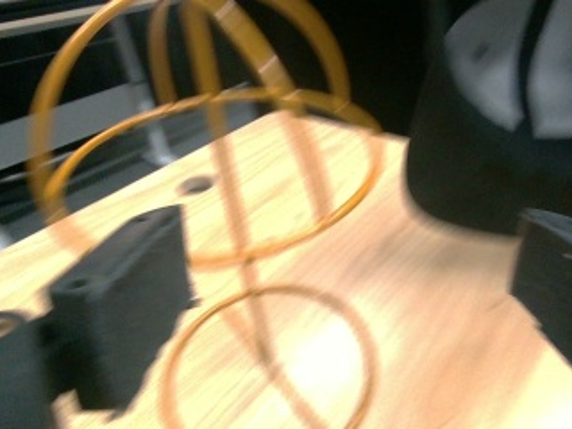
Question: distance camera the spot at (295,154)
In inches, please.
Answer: About 22.8 inches

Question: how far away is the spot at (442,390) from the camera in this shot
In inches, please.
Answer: About 10.4 inches

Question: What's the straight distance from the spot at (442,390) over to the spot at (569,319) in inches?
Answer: About 8.9 inches

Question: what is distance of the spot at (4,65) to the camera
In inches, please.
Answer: About 64.9 inches

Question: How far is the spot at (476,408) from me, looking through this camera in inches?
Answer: About 9.9 inches

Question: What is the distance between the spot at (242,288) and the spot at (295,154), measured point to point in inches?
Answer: About 10.6 inches

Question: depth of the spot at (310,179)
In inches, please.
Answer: About 20.3 inches

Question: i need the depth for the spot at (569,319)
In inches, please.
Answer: About 2.8 inches

